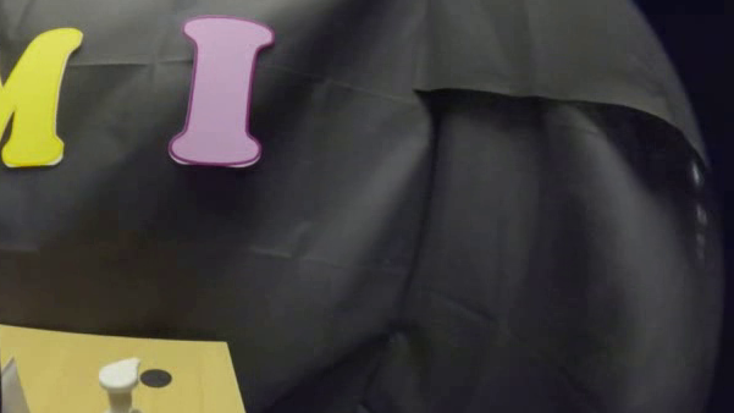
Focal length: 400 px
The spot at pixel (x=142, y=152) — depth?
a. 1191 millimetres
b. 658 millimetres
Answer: b
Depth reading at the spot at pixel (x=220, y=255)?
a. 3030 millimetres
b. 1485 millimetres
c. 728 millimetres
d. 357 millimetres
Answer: c
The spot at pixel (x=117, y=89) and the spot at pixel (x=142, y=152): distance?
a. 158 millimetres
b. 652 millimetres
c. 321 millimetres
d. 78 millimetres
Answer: a
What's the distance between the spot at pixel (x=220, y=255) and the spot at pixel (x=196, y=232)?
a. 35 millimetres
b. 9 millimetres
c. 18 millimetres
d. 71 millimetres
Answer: d
